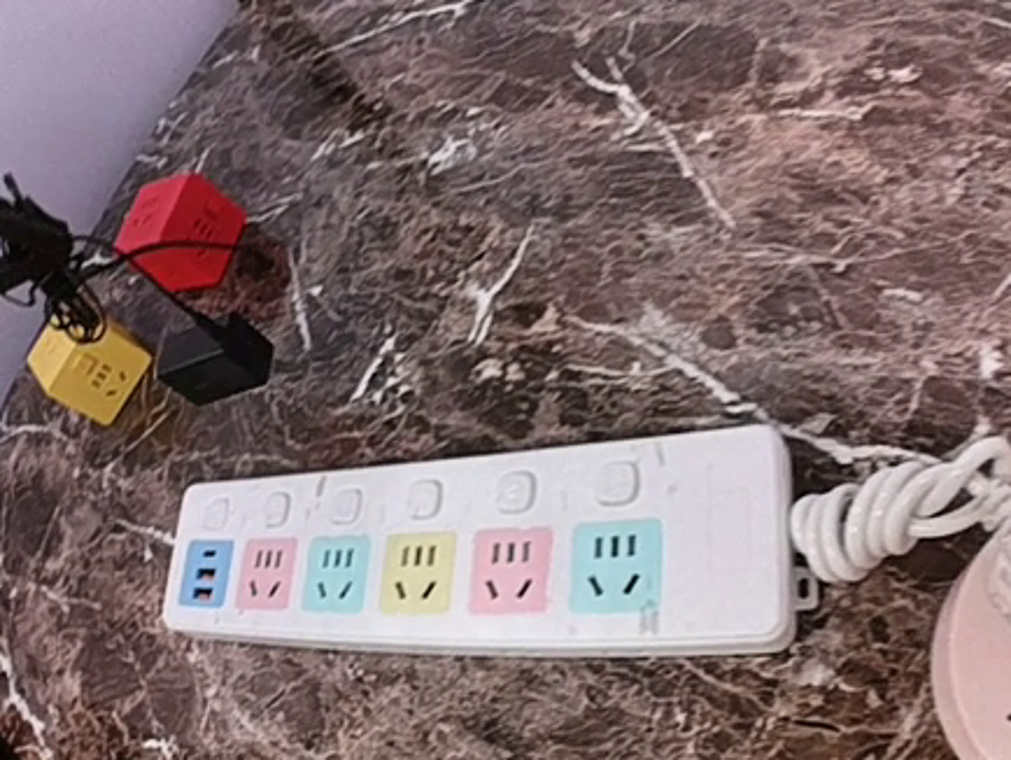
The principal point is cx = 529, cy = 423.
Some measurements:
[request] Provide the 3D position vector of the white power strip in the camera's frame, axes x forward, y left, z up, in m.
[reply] (0.279, -0.033, -0.044)
